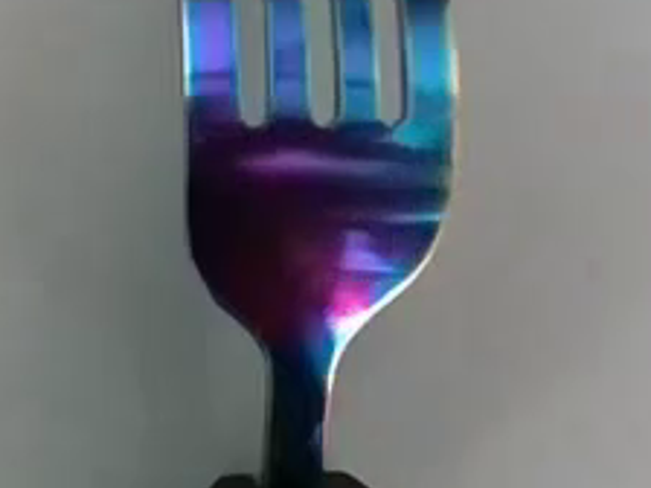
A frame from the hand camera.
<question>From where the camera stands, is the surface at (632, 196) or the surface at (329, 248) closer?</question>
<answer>the surface at (329, 248)</answer>
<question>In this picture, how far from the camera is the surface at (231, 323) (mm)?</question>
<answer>107mm</answer>
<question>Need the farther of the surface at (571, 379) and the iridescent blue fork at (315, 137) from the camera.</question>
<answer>the surface at (571, 379)</answer>
